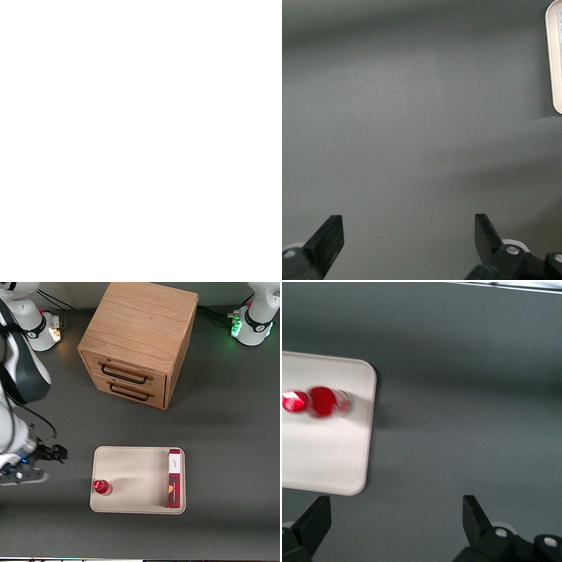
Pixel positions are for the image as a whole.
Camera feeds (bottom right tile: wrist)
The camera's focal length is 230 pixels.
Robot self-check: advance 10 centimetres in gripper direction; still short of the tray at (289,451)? yes
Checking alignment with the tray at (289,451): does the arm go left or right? Left, no doubt.
